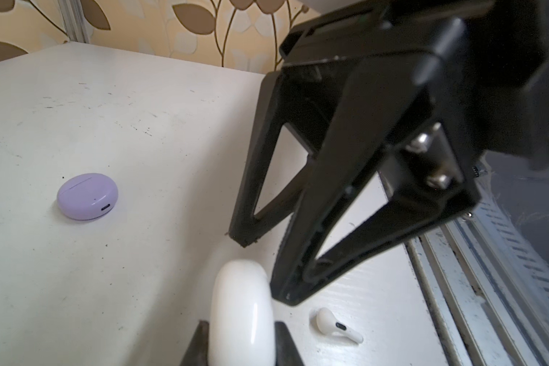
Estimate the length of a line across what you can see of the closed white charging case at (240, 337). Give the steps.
True size: about 2.1 cm
Edges: (209, 337), (274, 337)
Apparent size = 274 - 209 = 65 px
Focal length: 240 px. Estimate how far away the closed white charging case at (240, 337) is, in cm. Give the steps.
Distance = focal length * true size / apparent size = 240 * 2.1 / 65 = 7.8 cm
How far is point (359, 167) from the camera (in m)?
0.073
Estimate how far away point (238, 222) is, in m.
0.122
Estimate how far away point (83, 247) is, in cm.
20.3
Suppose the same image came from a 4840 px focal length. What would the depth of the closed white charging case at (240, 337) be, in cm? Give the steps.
Distance = focal length * true size / apparent size = 4840 * 2.1 / 65 = 156.4 cm
